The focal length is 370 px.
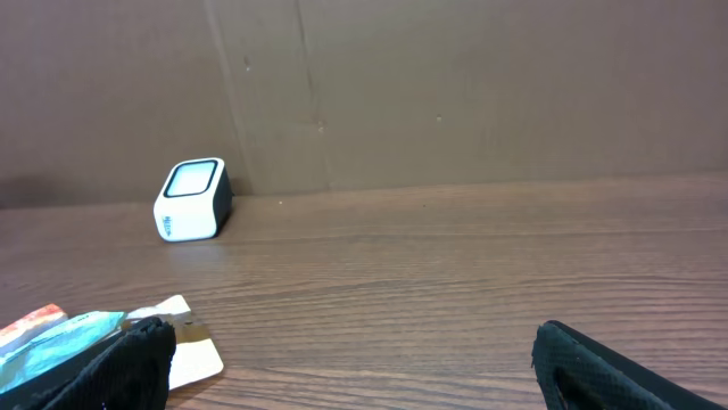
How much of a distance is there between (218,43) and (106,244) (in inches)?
14.16

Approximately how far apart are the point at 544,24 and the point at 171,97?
59.2cm

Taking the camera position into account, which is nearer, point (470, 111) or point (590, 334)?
point (590, 334)

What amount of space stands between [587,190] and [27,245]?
891 millimetres

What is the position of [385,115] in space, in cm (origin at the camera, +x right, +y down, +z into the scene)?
(3.9, -13.9, 58.5)

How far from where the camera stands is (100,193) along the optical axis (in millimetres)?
743

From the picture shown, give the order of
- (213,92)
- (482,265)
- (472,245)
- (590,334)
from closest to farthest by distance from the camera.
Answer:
(590,334), (482,265), (472,245), (213,92)

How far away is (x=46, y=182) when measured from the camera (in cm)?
75.6

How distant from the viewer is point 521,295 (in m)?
0.362

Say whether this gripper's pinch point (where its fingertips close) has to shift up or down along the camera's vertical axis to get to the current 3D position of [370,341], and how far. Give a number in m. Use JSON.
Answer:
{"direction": "down", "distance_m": 0.089}

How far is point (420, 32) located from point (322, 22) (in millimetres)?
143

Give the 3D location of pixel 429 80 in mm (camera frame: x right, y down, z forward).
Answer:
(103, -184, 552)

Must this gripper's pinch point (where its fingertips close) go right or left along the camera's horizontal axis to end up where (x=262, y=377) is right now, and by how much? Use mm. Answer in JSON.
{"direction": "left", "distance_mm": 83}

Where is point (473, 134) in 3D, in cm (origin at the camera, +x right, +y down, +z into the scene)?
(17.7, -10.7, 57.8)

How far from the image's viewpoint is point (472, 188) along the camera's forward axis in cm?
59.5

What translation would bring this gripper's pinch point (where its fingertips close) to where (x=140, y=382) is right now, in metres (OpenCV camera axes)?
(-0.050, 0.006, -0.012)

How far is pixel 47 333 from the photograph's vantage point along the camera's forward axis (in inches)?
12.65

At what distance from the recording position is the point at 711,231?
416 millimetres

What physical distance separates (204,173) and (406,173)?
1.065ft

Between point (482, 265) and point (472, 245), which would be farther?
point (472, 245)

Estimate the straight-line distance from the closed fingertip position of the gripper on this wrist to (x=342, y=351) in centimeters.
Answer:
25.0

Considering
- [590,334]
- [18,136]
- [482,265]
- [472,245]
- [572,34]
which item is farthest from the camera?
[18,136]

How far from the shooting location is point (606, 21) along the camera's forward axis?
19.12 inches

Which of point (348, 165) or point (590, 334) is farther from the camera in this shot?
point (348, 165)

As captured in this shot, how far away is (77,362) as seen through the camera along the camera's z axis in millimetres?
68

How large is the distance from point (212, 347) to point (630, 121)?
2.036 feet

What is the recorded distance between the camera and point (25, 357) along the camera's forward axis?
0.292 metres
